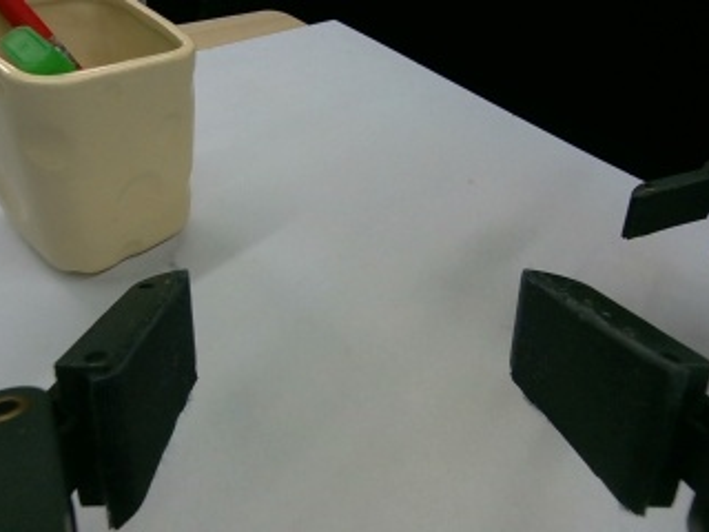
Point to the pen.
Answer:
[27,21]

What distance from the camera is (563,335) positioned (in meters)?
0.085

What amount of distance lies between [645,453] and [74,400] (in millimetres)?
81

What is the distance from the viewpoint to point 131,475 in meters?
0.067

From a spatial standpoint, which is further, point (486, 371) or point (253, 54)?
point (253, 54)

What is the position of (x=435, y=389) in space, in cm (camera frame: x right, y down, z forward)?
(4.1, 6.3, 25.2)

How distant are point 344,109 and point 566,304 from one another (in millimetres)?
385

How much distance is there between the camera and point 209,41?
0.513 metres

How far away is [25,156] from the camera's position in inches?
7.22

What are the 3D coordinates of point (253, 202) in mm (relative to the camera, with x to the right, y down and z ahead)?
(-68, -42, 316)

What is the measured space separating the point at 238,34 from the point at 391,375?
0.461 metres

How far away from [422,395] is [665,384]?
0.186 meters

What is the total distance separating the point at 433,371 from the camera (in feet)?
0.851

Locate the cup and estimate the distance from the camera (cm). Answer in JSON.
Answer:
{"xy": [83, 134], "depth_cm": 17.9}

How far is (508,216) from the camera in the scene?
1.253 ft

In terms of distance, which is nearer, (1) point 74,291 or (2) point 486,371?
(1) point 74,291

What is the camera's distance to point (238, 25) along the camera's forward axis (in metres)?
0.560

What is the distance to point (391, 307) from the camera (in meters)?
0.284

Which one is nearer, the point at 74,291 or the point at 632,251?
the point at 74,291
